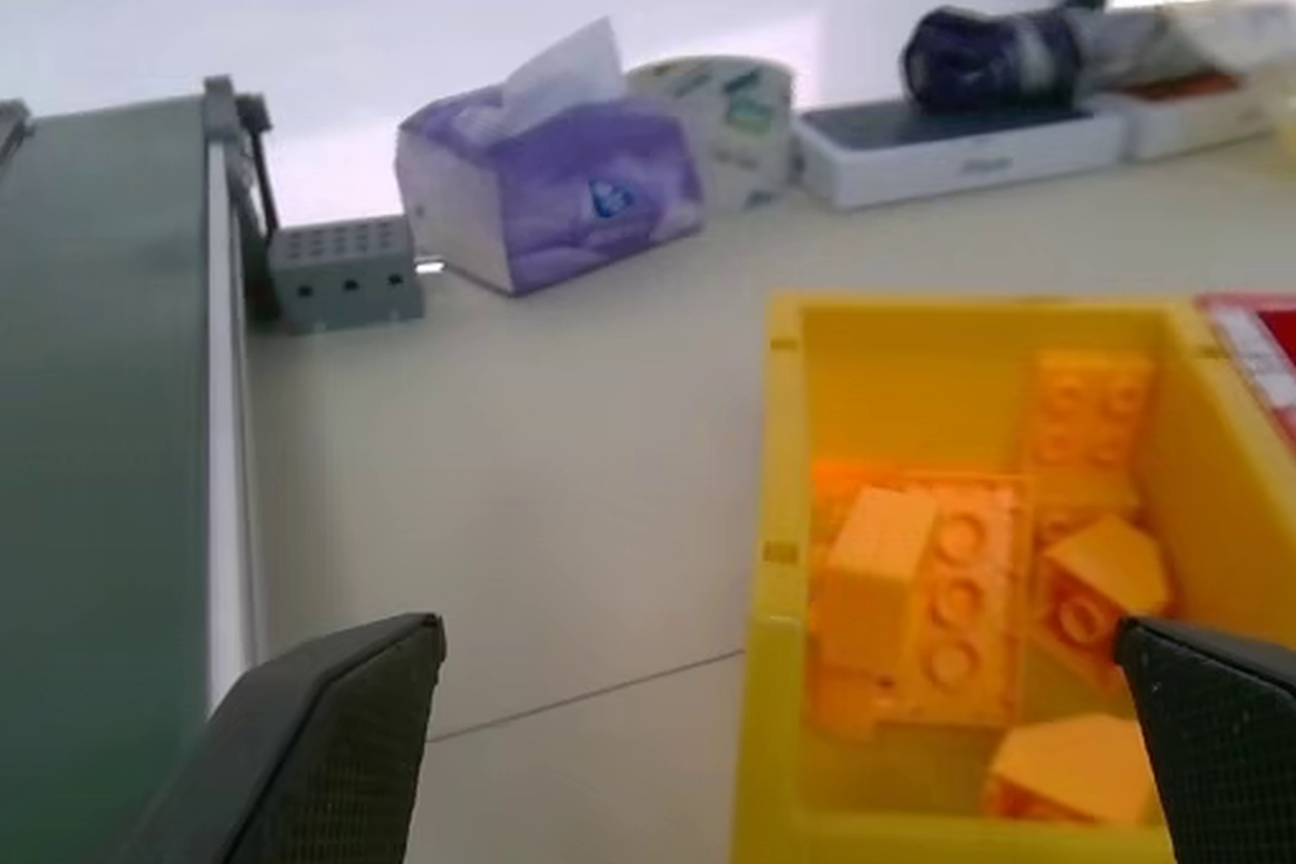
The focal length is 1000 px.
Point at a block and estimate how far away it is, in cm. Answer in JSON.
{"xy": [1102, 574], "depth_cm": 24.6}
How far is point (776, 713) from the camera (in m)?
0.180
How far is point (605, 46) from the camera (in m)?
0.463
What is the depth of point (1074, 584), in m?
0.248
